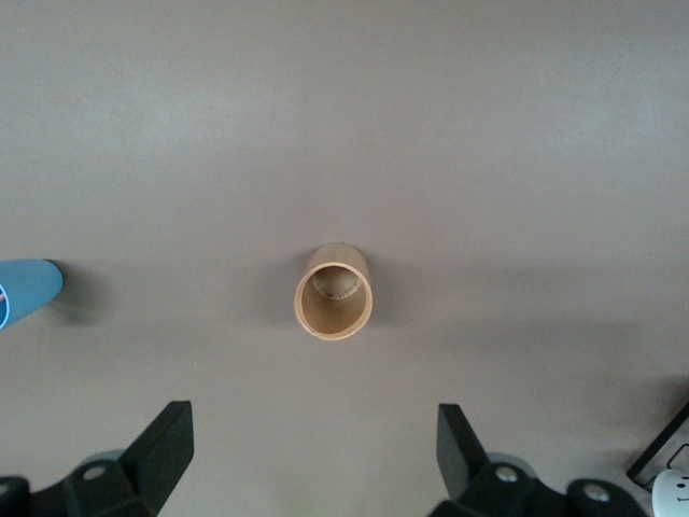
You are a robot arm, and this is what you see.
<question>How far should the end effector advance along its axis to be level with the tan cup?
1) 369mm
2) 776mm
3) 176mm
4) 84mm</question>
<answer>1</answer>
